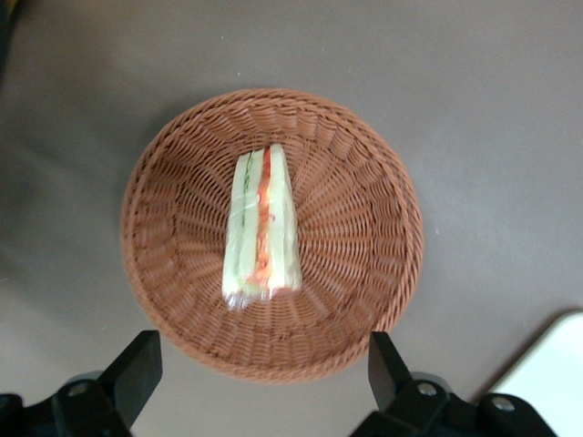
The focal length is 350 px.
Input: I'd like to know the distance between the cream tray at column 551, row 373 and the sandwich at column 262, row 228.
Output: About 37.8 cm.
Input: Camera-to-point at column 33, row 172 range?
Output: Estimated at 39.8 cm.
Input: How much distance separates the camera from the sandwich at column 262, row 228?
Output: 29.0 cm from the camera.
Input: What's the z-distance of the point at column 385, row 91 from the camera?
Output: About 35.5 cm from the camera.
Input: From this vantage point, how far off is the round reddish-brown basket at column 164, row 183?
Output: It's about 35.8 cm away.
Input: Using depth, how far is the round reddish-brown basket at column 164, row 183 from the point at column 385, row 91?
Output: Roughly 24.2 cm in a straight line.
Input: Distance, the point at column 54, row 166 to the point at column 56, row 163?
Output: About 0.5 cm, straight-line.
